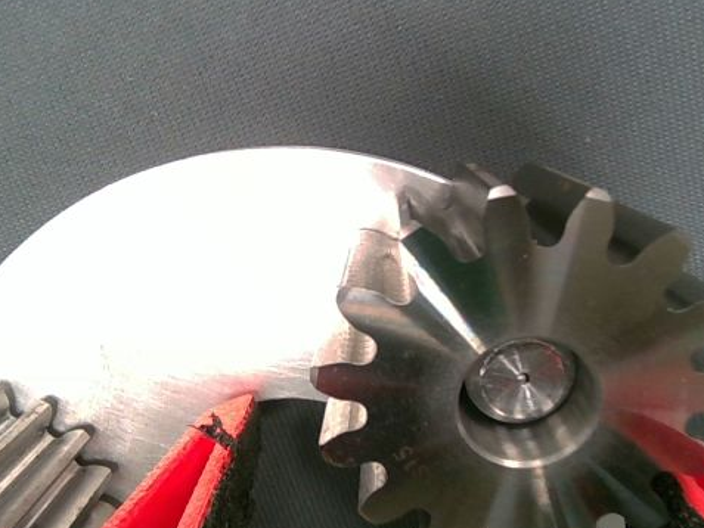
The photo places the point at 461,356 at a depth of 6.5 cm.
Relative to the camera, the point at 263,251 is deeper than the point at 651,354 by 3.0 cm.
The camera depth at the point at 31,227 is 10.3 cm.
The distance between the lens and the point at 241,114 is 9.5 cm.
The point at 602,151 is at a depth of 9.4 cm.
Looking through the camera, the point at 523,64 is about 9.1 cm away.
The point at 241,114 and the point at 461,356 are 5.6 cm apart.
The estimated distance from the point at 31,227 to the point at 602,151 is 10.1 cm.
